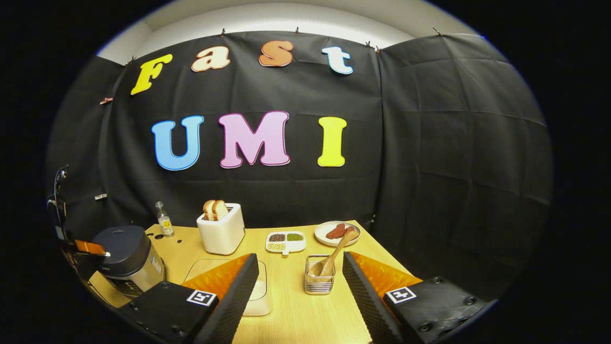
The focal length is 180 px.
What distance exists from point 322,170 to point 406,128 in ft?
1.984

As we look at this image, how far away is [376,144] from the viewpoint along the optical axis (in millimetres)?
1035

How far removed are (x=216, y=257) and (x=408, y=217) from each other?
1011 millimetres

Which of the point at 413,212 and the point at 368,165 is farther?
the point at 368,165

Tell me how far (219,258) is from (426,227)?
1022 millimetres

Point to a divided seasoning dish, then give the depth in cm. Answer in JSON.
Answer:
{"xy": [285, 241], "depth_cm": 64.0}

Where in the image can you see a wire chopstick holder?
[319, 281]

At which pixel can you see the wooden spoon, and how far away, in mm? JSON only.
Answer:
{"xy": [336, 250], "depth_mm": 397}

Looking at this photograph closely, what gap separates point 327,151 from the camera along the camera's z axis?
37.14 inches

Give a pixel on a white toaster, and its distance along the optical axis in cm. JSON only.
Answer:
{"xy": [220, 231], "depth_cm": 50.4}

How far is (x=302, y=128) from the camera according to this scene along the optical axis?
0.891m

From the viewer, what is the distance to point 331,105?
0.926 metres

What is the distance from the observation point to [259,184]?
0.856 metres

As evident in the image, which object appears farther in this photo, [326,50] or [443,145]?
[326,50]

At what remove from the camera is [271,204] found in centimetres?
88.4

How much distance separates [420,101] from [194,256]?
56.62 inches

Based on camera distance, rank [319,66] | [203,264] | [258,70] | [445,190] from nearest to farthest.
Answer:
[203,264] → [445,190] → [258,70] → [319,66]

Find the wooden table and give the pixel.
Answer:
(298, 325)

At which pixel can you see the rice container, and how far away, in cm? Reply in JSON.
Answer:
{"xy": [263, 298], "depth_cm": 32.3}

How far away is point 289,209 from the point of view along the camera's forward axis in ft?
2.999

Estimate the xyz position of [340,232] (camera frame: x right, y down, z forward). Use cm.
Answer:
(15.1, 29.3, 68.8)

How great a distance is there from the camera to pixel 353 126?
976 mm

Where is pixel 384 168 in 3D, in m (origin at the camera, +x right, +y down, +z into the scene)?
(0.508, -0.029, 1.029)
